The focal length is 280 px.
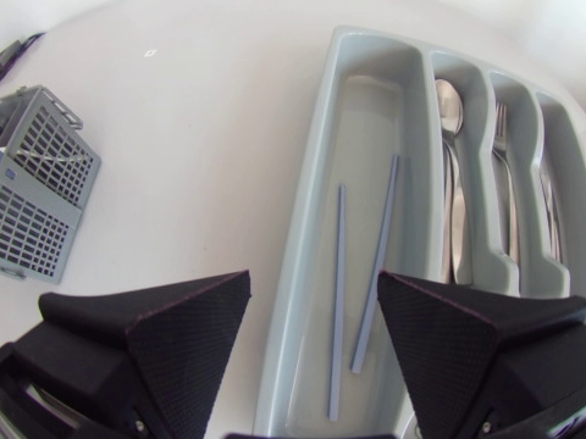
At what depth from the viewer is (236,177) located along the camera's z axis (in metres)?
0.228

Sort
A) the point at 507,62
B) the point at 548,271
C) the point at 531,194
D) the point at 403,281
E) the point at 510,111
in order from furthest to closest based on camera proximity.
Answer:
the point at 507,62 → the point at 510,111 → the point at 531,194 → the point at 548,271 → the point at 403,281

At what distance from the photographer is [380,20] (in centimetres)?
30.9

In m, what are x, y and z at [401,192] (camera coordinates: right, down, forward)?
(0.087, -0.022, 0.211)

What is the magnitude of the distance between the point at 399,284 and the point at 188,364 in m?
0.072

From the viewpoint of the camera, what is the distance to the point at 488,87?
186 mm

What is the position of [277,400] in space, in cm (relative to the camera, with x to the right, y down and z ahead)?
(-1.1, 10.5, 13.6)

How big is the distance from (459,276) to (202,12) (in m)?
0.496

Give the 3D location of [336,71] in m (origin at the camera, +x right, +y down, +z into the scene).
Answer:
(0.033, -0.119, 0.199)

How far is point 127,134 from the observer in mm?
255

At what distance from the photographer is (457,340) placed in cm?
5.5

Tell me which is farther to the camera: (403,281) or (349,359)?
(349,359)

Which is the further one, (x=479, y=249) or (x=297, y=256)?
(x=479, y=249)

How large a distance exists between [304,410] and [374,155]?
21.0 cm

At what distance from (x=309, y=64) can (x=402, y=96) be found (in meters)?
0.109

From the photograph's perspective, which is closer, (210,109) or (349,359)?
(349,359)

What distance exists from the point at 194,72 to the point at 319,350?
1.027ft

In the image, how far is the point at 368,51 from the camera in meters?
0.221

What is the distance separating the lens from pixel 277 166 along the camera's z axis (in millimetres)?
230

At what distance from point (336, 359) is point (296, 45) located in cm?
32.8

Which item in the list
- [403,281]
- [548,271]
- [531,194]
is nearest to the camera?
[403,281]

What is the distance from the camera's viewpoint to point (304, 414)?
0.160 metres

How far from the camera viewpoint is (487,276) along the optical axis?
161 mm
